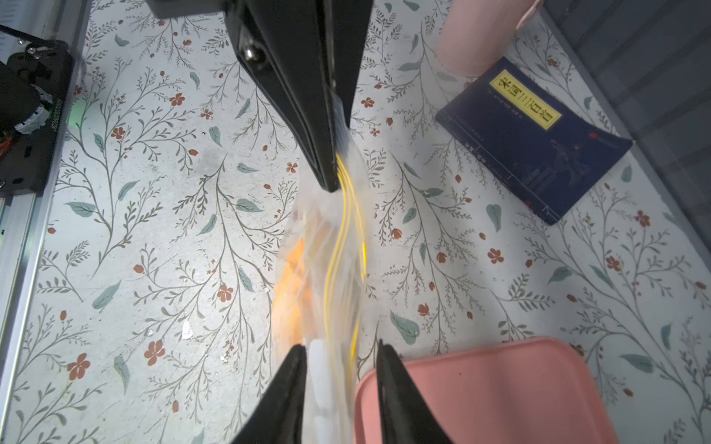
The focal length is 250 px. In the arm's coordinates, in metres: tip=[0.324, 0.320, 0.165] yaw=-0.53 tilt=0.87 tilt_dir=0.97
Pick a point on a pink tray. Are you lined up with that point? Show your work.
Pink tray: at (514, 392)
Going straight down, the gripper lands at: (332, 342)
Error right in the picture ≈ 0.166 m
Error up in the picture ≈ -0.036 m
Picture right, in the arm's axes = (cos(yaw), sin(yaw)) = (cos(-0.53), sin(-0.53)) = (0.863, -0.506)
Picture up, in the arm's axes = (-sin(yaw), cos(yaw)) = (0.506, 0.863)
Move = error right × picture right + error up × picture up = 0.166 × (0.863, -0.506) + (-0.036) × (0.506, 0.863) = (0.125, -0.115) m
New position = tip + move = (0.324, 0.320) + (0.125, -0.115) = (0.449, 0.205) m
Length of the move = √(0.125² + (-0.115)²) = 0.170 m
Lined up (within 0.02 m)? 0.170 ≥ 0.02, so no
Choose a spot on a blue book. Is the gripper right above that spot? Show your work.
Blue book: at (546, 153)
Going straight down, the gripper lands at: (332, 342)
Error right in the picture ≈ 0.248 m
Error up in the picture ≈ 0.194 m
Picture right, in the arm's axes = (cos(yaw), sin(yaw)) = (cos(-0.53), sin(-0.53)) = (0.863, -0.506)
Picture up, in the arm's axes = (-sin(yaw), cos(yaw)) = (0.506, 0.863)
Move = error right × picture right + error up × picture up = 0.248 × (0.863, -0.506) + 0.194 × (0.506, 0.863) = (0.312, 0.042) m
New position = tip + move = (0.324, 0.320) + (0.312, 0.042) = (0.636, 0.362) m
Length of the move = √(0.312² + 0.042²) = 0.315 m
Lined up (within 0.02 m)? 0.315 ≥ 0.02, so no
